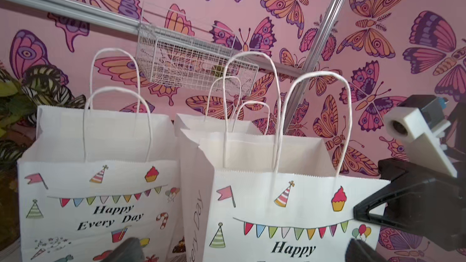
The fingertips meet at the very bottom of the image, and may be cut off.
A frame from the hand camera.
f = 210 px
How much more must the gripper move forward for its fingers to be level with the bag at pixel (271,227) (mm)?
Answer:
96 millimetres.
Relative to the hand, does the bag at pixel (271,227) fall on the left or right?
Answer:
Right.
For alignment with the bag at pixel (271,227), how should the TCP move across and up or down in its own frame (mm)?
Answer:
27 millimetres right, 100 millimetres down.
